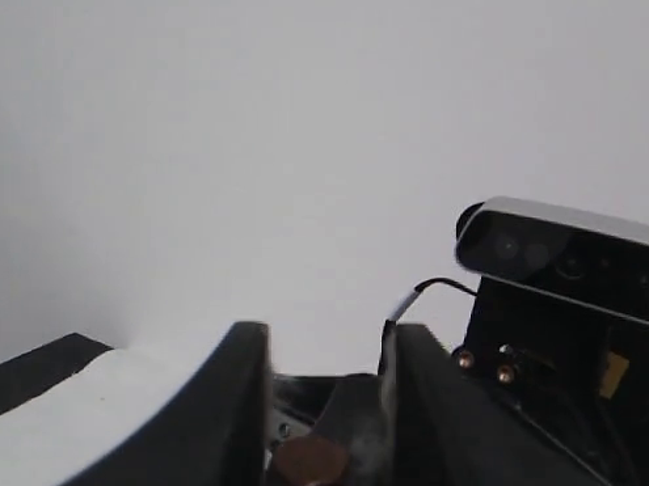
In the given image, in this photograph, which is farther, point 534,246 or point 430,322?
point 430,322

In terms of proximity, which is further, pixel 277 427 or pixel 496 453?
pixel 277 427

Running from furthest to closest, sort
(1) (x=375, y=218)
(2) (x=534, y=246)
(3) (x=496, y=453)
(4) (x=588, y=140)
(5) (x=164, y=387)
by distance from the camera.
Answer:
(5) (x=164, y=387), (1) (x=375, y=218), (4) (x=588, y=140), (2) (x=534, y=246), (3) (x=496, y=453)

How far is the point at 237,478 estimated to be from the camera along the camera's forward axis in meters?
0.09

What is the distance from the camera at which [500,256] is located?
0.21m

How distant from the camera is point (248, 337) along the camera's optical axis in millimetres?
109

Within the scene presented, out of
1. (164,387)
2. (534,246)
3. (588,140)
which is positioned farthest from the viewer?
(164,387)

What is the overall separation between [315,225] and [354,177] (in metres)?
0.07

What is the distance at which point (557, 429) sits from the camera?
186mm

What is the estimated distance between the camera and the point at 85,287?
84.7 cm

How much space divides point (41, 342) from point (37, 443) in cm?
27.7

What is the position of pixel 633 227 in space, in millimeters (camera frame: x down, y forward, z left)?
(-5, 195, -92)

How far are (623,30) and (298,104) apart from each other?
0.31 metres

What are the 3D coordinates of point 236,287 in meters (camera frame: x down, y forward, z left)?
(0.052, 0.770, 0.104)

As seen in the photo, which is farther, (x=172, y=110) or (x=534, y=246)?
(x=172, y=110)

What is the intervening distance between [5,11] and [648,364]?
80.7 cm

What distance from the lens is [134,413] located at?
2.397 ft

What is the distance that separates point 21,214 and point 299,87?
0.43 meters

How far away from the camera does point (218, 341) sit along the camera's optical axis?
0.79 meters

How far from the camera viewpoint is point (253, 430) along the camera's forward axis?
0.10 metres

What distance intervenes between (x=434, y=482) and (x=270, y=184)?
2.104 feet

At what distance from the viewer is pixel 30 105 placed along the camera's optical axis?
795 millimetres

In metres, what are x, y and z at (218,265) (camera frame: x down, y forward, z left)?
(0.026, 0.770, 0.126)
